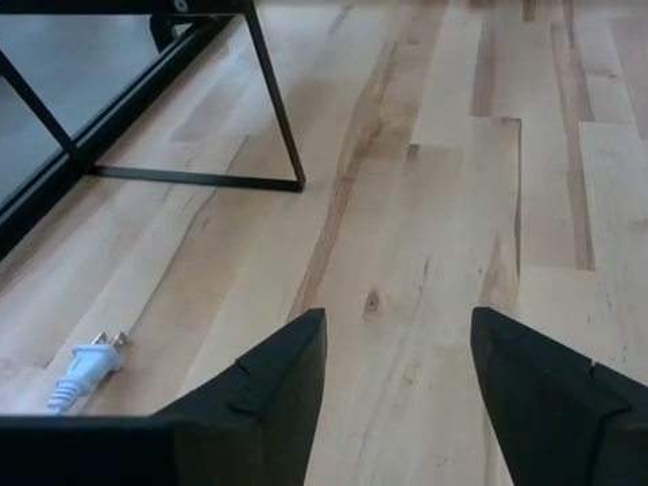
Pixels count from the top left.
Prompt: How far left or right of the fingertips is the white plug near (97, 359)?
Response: left by 15.3cm

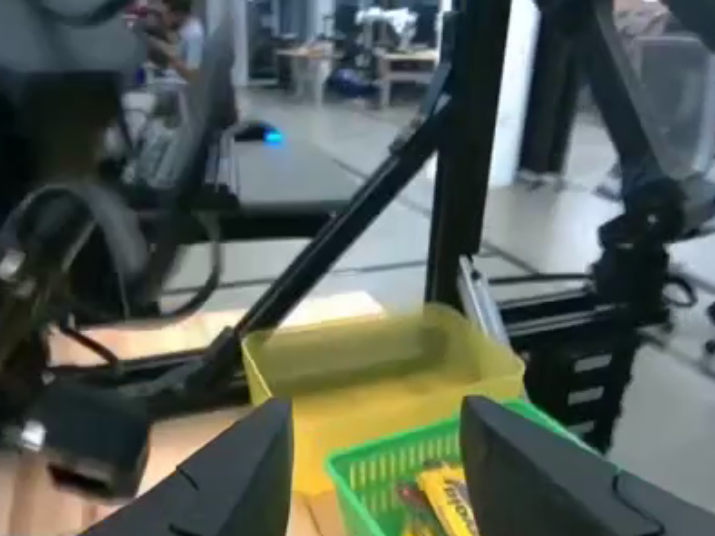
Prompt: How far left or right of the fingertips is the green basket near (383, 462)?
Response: right by 2.3cm

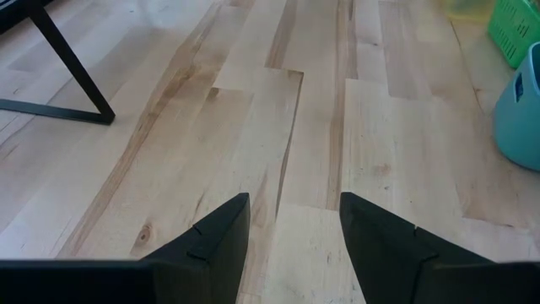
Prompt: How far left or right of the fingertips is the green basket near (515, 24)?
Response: right by 25.2cm

